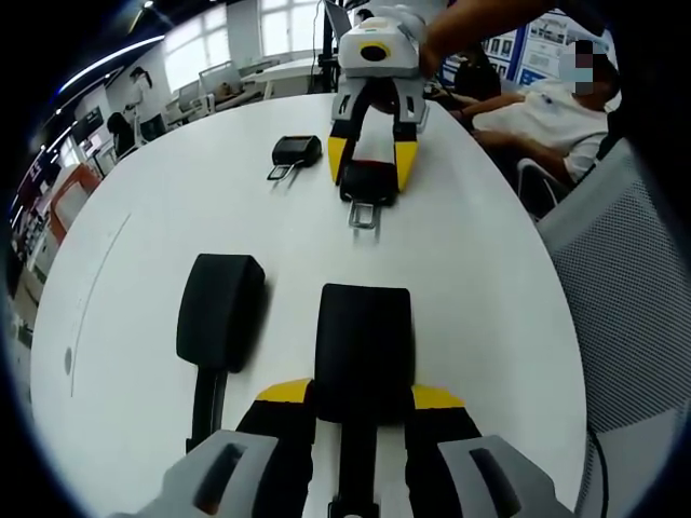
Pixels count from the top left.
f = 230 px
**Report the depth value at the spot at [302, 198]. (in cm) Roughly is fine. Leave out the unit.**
20

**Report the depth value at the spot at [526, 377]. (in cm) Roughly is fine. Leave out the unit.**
12

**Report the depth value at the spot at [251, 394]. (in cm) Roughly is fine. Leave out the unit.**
11

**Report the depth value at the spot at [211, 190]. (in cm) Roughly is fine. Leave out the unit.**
22

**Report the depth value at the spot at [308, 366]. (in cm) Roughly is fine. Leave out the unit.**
12

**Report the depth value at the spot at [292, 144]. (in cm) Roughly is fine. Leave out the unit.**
23

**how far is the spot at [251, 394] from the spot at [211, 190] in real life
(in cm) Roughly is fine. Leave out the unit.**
23

